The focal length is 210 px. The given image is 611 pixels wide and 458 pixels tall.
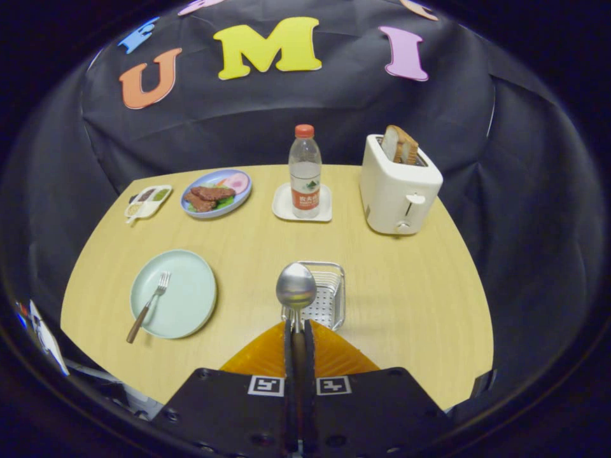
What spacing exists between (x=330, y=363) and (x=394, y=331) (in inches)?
10.11

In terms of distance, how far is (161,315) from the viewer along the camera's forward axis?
0.278m

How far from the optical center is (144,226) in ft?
1.491

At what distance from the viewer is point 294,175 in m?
0.356

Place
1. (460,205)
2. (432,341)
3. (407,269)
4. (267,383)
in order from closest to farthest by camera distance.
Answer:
(267,383), (432,341), (407,269), (460,205)

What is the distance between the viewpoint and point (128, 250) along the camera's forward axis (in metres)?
0.388

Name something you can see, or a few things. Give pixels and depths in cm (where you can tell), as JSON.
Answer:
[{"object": "table", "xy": [397, 286], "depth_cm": 32.7}, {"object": "wire cutlery holder", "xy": [327, 299]}, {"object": "fork", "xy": [150, 304], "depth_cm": 27.9}, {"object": "white toaster", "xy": [398, 187], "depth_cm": 30.5}, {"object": "water bottle", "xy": [305, 172]}, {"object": "small divided dish", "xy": [147, 201], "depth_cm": 50.8}]

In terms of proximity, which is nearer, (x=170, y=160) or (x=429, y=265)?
(x=429, y=265)

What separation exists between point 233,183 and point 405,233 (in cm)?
46.6

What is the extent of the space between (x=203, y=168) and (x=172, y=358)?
0.778m

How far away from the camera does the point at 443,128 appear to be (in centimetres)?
54.1

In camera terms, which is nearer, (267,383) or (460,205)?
(267,383)

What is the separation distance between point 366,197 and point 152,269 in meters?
0.497

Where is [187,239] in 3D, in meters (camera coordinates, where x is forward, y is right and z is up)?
(0.424, -0.276, -0.027)

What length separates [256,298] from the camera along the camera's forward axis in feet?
1.068

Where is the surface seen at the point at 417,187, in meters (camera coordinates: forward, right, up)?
(0.293, 0.184, 0.079)

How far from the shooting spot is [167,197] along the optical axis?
0.546 meters

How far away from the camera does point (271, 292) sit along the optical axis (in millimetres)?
334
